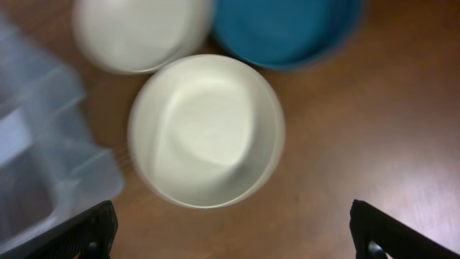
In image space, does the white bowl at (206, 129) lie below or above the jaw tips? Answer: Above
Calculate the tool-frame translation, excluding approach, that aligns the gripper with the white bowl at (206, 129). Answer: Left: 1.4 in, down: 3.1 in
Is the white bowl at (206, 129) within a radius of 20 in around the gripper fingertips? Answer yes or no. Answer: Yes
